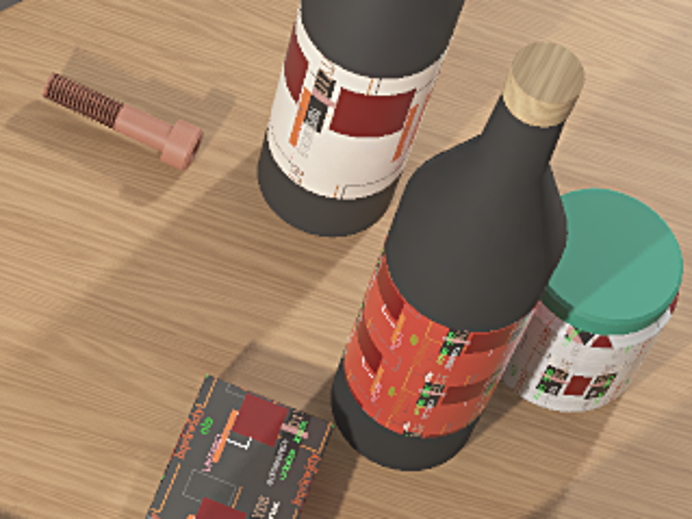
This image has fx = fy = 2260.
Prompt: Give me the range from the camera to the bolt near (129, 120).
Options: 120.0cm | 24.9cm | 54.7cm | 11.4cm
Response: 120.0cm

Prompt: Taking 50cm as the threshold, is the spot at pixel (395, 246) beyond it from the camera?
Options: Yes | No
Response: Yes

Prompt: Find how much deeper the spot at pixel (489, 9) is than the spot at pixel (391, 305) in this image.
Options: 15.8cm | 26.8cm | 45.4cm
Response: 26.8cm

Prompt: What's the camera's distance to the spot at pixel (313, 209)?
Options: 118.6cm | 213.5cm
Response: 118.6cm

